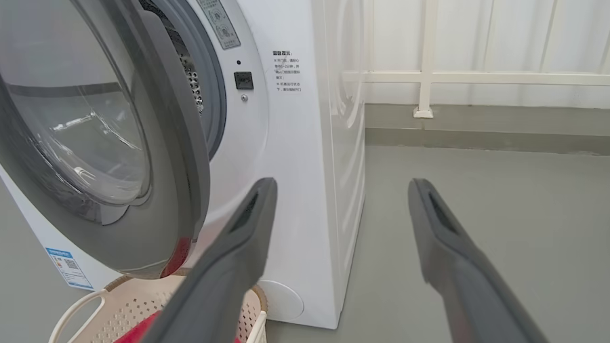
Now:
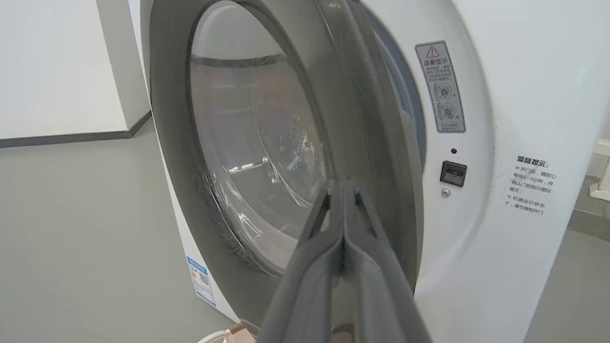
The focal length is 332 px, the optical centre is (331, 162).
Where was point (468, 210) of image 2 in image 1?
[261, 106]
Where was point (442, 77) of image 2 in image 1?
[212, 4]
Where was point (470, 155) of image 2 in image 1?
[250, 62]
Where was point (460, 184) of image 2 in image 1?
[251, 88]
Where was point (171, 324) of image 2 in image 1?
[48, 320]
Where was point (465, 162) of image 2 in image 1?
[248, 69]
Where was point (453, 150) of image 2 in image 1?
[238, 62]
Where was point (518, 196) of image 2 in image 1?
[283, 82]
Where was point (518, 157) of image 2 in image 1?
[273, 52]
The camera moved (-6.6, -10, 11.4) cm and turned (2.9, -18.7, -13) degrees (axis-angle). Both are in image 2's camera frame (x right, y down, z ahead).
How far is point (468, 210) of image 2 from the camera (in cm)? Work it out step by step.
Match in image 1: (261, 106)
Lens distortion: small
Corrected for the turn = (261, 106) rotated by (-2.9, 18.7, 13) degrees = (382, 122)
Disparity in y = 122 − 210 = -88 px
Pixels from centre = 122 − 162 = -40 px
Depth = (focal length × move down − pixels from centre × move ahead) ÷ disparity = (332 × (-10) − (-40) × 11.4) ÷ (-88) = (-3320 − (-456)) ÷ (-88) = -2864 ÷ (-88) = 32.5 cm
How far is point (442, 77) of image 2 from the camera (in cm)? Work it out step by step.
Match in image 1: (212, 4)
Lens distortion: small
Corrected for the turn = (212, 4) rotated by (-2.9, 18.7, 13) degrees = (359, 21)
Disparity in x = 359 − 442 = -83 px
Pixels from centre = 359 − 331 = 28 px
Depth = (focal length × move right − pixels from centre × move ahead) ÷ disparity = (332 × (-6.6) − 28 × 11.4) ÷ (-83) = (-2191.2 − 319.2) ÷ (-83) = -2510.4 ÷ (-83) = 30.2 cm
